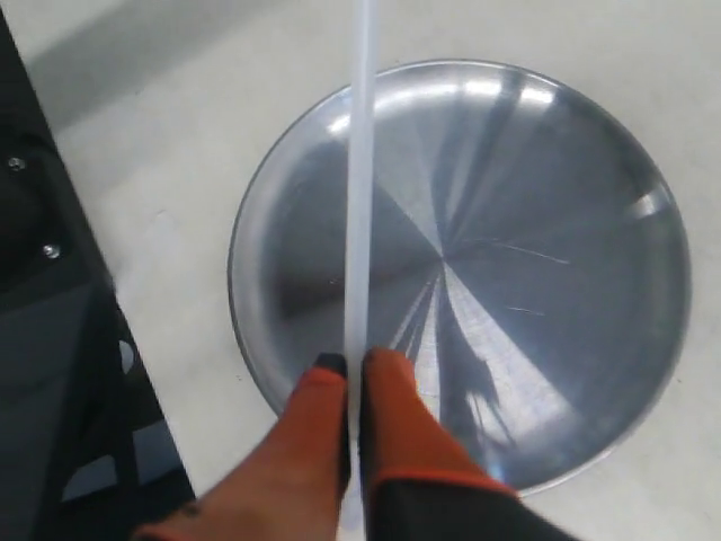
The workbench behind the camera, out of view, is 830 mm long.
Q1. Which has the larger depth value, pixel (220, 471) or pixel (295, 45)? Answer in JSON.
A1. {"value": "pixel (295, 45)"}

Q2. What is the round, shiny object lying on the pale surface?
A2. A metal plate or tray

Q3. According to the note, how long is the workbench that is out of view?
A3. 830 mm

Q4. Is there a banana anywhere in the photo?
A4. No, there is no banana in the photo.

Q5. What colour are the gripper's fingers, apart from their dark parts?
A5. The gripper's fingers are orange.

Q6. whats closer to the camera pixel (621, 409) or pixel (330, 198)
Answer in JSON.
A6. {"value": "pixel (621, 409)"}

